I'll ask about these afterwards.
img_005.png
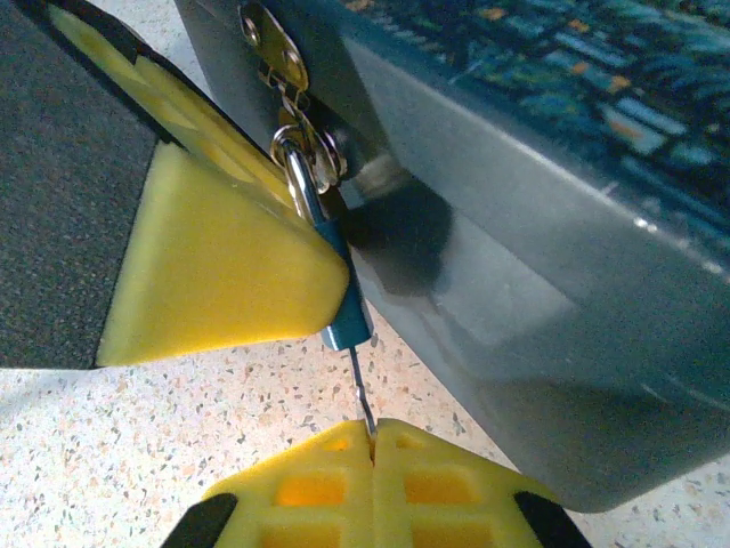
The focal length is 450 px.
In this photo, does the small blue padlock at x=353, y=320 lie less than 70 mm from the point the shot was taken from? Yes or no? No
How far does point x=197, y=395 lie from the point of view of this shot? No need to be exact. 177 mm
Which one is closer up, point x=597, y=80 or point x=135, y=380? Point x=597, y=80
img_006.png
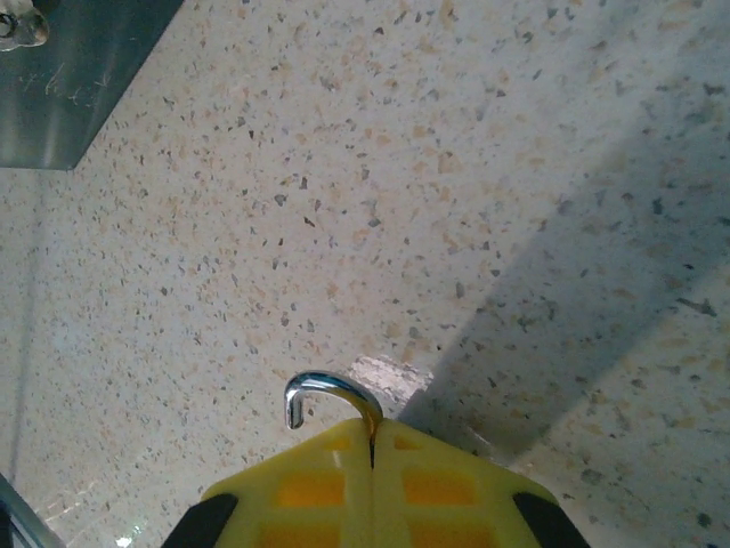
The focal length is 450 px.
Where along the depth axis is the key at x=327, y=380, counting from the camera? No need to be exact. 116 mm
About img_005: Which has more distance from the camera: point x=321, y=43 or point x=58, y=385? Point x=58, y=385
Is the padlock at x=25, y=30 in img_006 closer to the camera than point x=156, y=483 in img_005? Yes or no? Yes
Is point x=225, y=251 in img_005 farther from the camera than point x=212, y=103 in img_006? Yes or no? No
